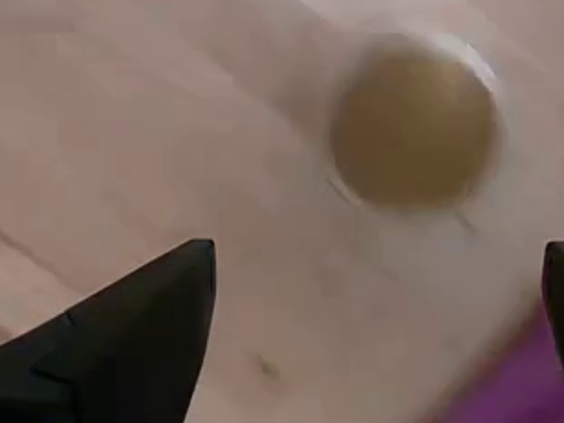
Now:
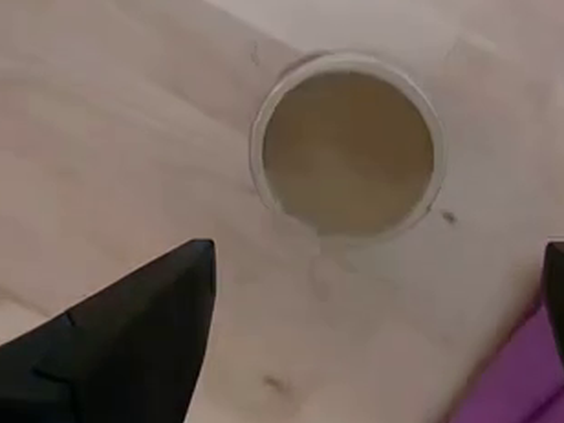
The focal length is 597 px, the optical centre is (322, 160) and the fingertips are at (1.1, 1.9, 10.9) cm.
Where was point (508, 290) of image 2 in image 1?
[510, 302]
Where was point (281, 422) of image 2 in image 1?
[270, 408]
